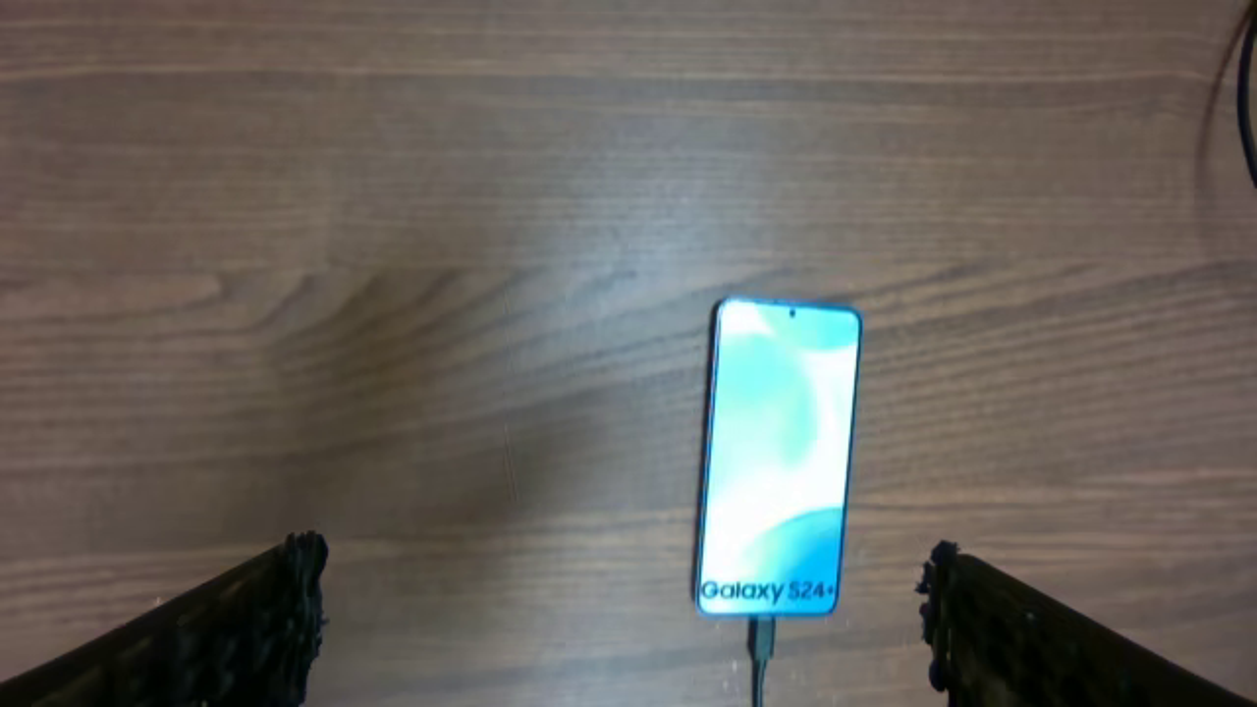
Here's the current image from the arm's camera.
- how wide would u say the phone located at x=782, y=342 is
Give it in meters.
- Looks like 0.074 meters.
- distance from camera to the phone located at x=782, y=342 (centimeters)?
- Somewhere near 31.3 centimeters.
